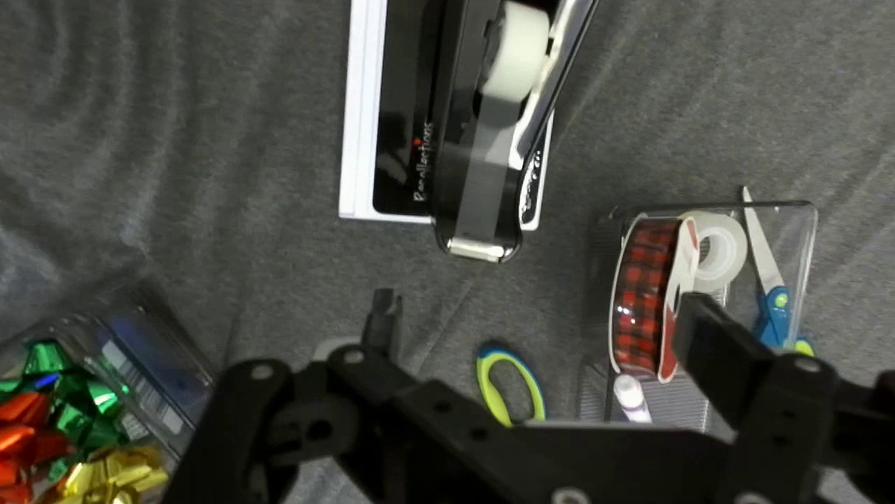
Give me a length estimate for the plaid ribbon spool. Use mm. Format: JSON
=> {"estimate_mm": 91}
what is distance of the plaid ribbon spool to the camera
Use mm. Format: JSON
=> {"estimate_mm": 288}
